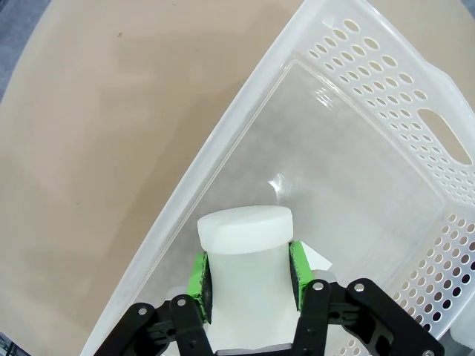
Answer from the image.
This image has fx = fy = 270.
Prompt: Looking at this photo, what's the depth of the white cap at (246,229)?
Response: 121 mm.

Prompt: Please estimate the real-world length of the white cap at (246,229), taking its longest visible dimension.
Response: 46 mm.

